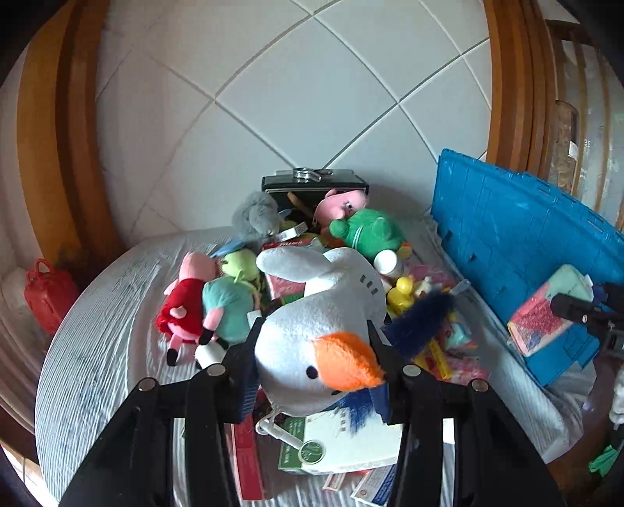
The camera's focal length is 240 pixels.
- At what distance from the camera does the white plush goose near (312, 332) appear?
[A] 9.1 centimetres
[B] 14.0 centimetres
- A
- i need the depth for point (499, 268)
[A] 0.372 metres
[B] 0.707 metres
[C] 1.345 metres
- A
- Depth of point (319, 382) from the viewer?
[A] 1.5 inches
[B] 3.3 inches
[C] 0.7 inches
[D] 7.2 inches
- B
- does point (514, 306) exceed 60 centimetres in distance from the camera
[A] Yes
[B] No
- B
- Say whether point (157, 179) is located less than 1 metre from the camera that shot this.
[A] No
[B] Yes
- B
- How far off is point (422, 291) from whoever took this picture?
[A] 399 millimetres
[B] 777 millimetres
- A
